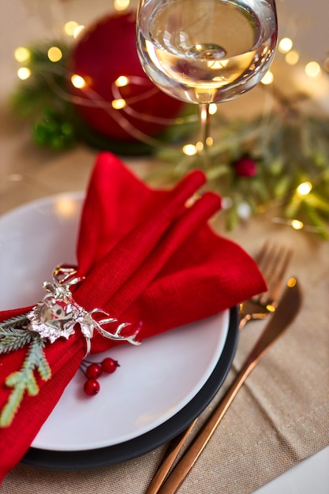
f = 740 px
**Give your best guess for how wide the gold fork at (273,279) is. I need it in meters. A rough figure will do. Answer in a sentence.**
It's about 0.02 m across.

**please estimate depth for the knife handle
I need it in meters. A rough figure will do. Tell me briefly.**
Roughly 0.49 m.

**Next: overall length of the red ornament ball at (107,87). I need it in meters. A rough figure will do. Answer in a sentence.**
It's about 0.11 m long.

